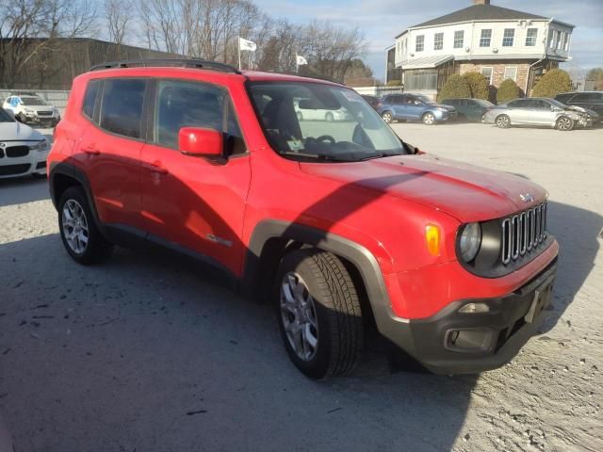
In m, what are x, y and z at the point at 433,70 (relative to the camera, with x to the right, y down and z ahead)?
(12.11, -14.26, 45.03)

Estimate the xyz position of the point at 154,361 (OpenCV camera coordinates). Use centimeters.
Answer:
(-97, 89, 325)

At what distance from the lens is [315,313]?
2.86 meters

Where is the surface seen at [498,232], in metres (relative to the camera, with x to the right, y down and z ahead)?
(1.05, 0.03, 2.62)

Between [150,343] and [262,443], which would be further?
[150,343]

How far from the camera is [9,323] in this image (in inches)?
148

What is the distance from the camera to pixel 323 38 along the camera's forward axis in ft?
199

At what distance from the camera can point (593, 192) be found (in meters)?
8.62

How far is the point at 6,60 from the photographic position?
41.7 m

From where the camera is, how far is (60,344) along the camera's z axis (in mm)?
3465

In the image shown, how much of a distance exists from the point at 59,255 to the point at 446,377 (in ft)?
13.5

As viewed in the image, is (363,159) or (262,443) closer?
(262,443)

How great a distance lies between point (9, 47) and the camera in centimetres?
4069

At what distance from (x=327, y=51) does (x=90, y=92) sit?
61.0 metres

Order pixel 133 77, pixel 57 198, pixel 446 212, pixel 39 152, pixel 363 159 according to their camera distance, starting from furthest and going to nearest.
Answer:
pixel 39 152 > pixel 57 198 > pixel 133 77 > pixel 363 159 > pixel 446 212

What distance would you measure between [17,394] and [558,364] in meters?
3.38

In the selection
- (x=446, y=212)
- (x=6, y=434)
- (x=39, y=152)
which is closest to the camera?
(x=6, y=434)

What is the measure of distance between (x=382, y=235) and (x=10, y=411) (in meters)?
2.27

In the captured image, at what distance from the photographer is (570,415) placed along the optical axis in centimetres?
274

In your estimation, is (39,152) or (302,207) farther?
(39,152)

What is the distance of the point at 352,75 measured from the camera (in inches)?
2918

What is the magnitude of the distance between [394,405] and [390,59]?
2518 inches

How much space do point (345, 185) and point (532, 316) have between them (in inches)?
51.5
